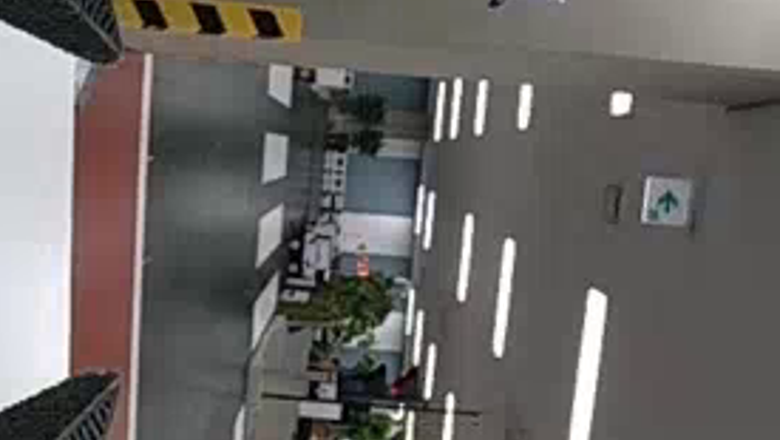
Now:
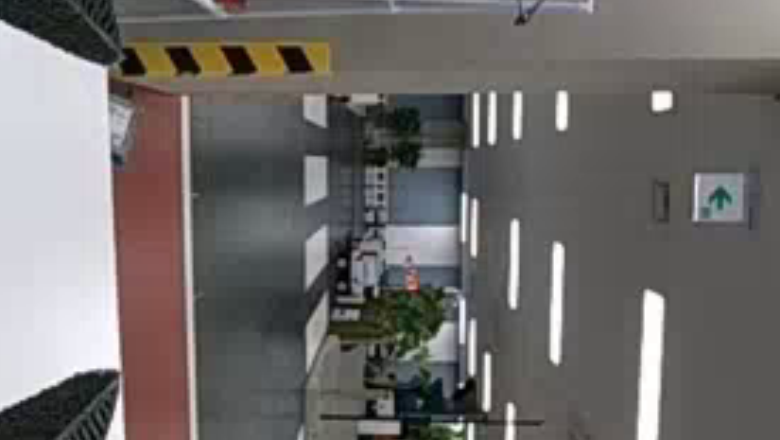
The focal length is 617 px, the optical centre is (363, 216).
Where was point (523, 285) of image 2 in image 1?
[472, 279]
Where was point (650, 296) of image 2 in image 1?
[594, 295]
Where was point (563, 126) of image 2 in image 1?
[523, 125]
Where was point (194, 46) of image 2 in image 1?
[163, 0]
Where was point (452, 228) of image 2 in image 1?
[407, 219]
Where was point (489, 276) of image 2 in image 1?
[439, 269]
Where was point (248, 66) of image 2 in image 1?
[217, 26]
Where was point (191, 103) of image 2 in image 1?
[155, 62]
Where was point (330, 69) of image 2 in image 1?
[300, 36]
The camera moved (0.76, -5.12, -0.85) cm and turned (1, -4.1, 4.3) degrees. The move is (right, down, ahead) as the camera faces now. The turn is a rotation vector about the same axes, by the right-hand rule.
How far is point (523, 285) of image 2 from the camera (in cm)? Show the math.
In image 1: (472, 279)
Lens distortion: small
Corrected for the turn = (472, 279) rotated by (-1, 4.1, -4.3) degrees = (523, 281)
Shift in y = 281 - 285 = -4 px, too small to triangulate
Estimated depth ≈ 798.1 cm
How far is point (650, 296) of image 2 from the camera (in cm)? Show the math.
In image 1: (594, 295)
Lens distortion: small
Corrected for the turn = (594, 295) rotated by (-1, 4.1, -4.3) degrees = (652, 289)
Shift in y = 289 - 296 = -7 px, too small to triangulate
Estimated depth ≈ 395.9 cm
